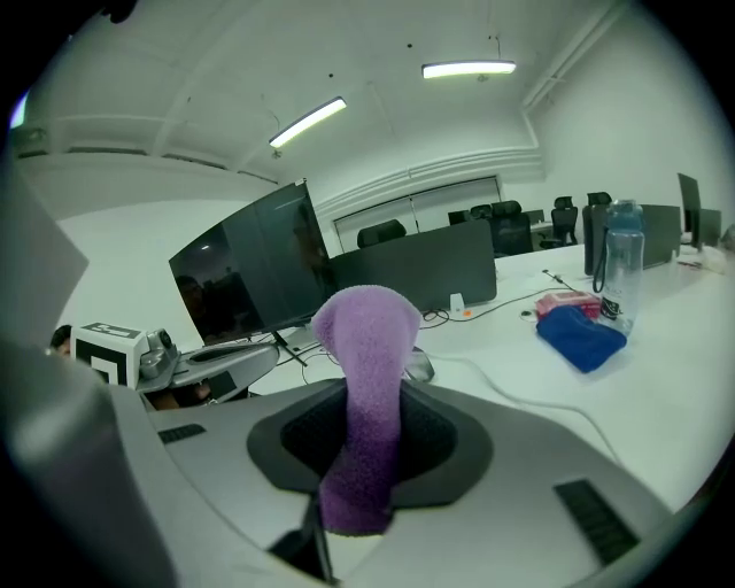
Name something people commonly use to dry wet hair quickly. A hair dryer.
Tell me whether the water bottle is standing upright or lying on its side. The water bottle is standing upright.
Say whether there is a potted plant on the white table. No, there is no potted plant on the white table.
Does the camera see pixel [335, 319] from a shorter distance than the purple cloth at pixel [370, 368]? No
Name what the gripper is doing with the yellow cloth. Holding it, but the cloth is purple.
